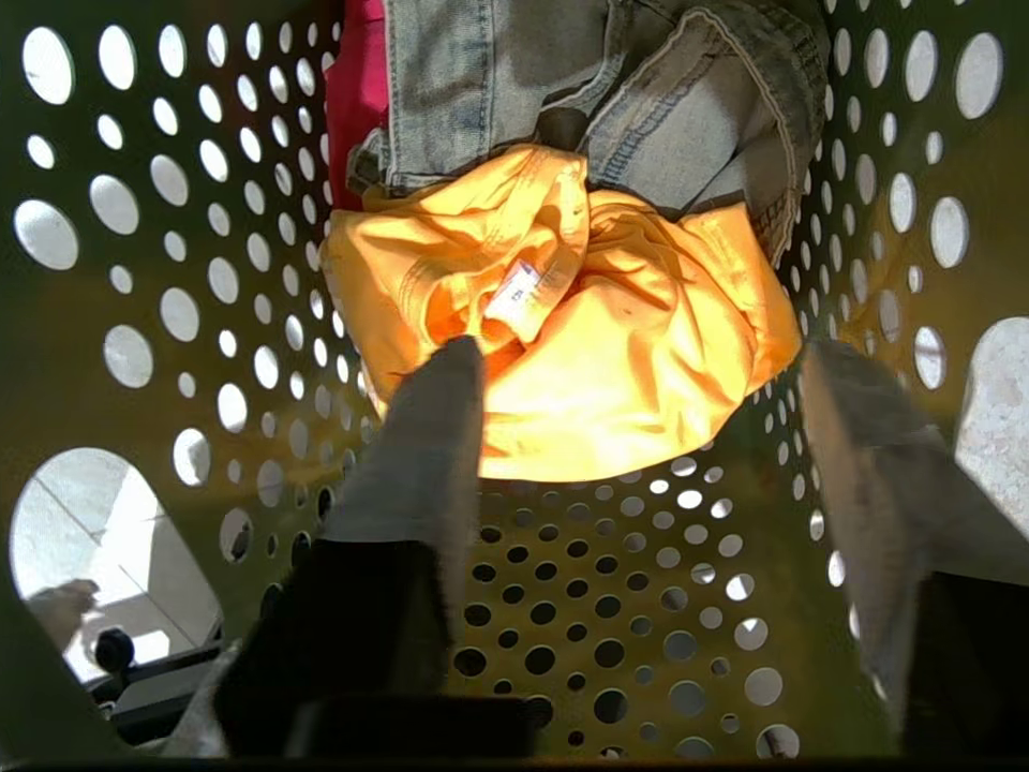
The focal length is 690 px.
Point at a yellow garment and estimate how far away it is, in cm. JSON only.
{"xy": [635, 341], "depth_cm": 31.1}
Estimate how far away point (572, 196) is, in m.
0.296
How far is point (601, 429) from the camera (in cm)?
33.8
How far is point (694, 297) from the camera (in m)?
0.321
